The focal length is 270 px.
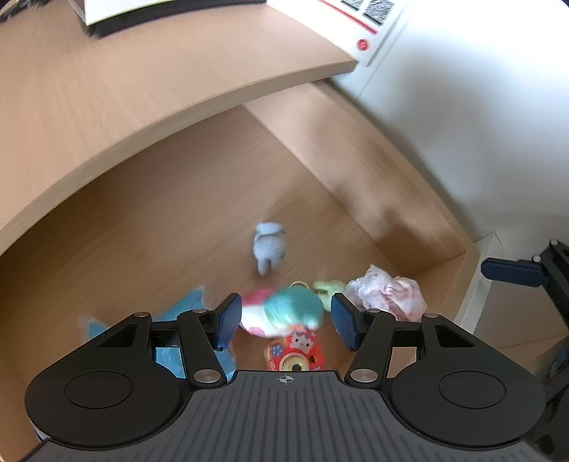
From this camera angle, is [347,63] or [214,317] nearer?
[214,317]

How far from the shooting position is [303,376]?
0.06m

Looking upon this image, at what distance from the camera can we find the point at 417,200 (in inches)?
9.02

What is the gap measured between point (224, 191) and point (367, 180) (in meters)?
0.14

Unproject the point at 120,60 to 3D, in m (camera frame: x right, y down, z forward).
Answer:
(-0.099, -0.105, 0.111)

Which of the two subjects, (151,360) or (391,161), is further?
(391,161)

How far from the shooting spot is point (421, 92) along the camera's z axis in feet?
0.67

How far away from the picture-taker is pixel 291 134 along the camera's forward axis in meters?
0.29

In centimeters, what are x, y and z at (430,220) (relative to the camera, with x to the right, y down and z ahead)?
(13.9, -1.4, 22.9)

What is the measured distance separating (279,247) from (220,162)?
10.0 centimetres

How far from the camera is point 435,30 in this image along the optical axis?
0.15 m

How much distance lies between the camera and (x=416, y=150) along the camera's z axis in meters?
0.25

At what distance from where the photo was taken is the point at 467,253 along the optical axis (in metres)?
0.21

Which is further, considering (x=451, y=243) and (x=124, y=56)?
(x=451, y=243)

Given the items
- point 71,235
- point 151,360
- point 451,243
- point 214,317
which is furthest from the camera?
point 451,243

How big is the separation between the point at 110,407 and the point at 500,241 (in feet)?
1.10

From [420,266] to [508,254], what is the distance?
0.11 m

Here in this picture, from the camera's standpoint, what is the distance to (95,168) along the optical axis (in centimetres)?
8.8

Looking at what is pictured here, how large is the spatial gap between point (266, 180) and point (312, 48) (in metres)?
0.13

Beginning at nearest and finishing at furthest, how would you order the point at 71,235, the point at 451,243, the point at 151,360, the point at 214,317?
the point at 151,360 → the point at 214,317 → the point at 71,235 → the point at 451,243

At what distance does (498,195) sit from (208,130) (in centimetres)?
30.8

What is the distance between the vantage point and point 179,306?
184mm

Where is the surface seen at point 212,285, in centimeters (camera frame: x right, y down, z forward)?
(-5.7, 3.9, 19.8)
